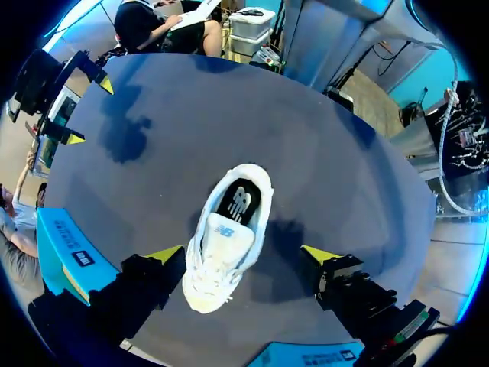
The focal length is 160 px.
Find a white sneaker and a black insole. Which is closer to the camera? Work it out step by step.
White sneaker: pixel (226, 242), depth ≈ 20.9 cm
Black insole: pixel (240, 202), depth ≈ 25.9 cm
Compare the depths: 20.9 < 25.9
Closer to the camera: white sneaker
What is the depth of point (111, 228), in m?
0.30
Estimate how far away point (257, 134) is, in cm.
32.5
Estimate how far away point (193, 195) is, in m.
0.31
